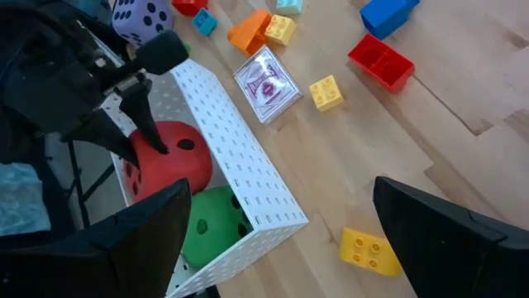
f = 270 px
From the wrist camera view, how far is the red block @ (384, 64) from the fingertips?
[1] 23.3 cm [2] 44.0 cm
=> [1] 23.3 cm
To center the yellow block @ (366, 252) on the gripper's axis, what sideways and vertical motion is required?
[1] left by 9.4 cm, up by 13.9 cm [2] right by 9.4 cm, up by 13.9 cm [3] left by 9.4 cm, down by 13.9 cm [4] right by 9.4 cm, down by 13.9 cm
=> [4] right by 9.4 cm, down by 13.9 cm
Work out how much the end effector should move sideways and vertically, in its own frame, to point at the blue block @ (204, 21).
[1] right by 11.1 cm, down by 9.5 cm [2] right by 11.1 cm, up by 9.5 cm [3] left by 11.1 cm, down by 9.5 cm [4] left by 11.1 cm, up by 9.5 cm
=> [4] left by 11.1 cm, up by 9.5 cm
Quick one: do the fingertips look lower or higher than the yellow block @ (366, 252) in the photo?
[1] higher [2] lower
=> [1] higher
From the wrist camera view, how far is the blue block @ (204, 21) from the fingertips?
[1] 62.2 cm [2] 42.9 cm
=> [2] 42.9 cm
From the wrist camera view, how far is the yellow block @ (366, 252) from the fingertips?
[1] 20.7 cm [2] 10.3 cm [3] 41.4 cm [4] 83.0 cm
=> [1] 20.7 cm
